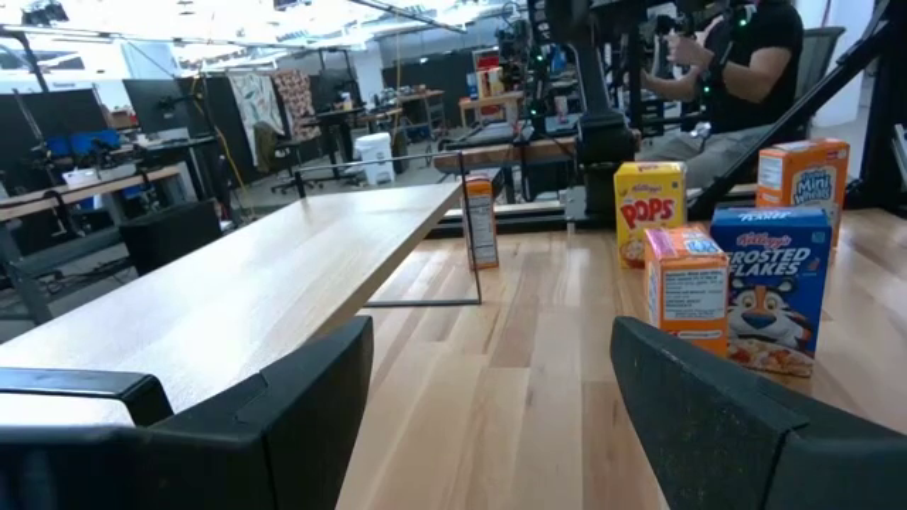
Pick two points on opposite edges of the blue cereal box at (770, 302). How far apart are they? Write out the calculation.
True size ≈ 12.4 cm
Edges: (770, 208), (770, 370)
Size in pixels = 370 - 208 = 162 px
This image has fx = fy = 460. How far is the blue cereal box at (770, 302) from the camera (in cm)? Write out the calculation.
Distance from the camera = focal length × true size / size in pixels = 460 × 12.4 / 162 = 35.2 cm
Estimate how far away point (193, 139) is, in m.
3.729
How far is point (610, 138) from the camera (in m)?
0.674
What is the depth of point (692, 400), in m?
0.075
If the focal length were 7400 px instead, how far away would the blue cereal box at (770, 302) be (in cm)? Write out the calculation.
Distance from the camera = focal length × true size / size in pixels = 7400 × 12.4 / 162 = 566.4 cm
